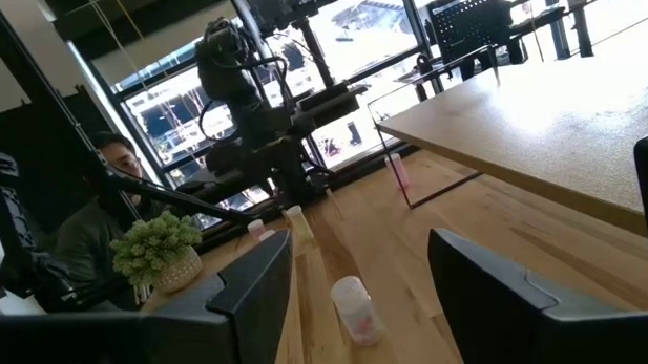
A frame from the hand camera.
What is the depth value of pixel column 231, row 25?
=> That's 535 mm.
the depth at pixel column 448, row 152?
=> Roughly 285 mm from the viewpoint.
how far is it pixel column 317, row 93 to pixel column 291, row 125
=> approx 635 mm
how far apart pixel column 448, row 152 and pixel column 430, row 140
=> Roughly 45 mm in a straight line.
Check whether pixel column 497, row 308 lies at a greater depth than pixel column 291, row 125.
=> No.
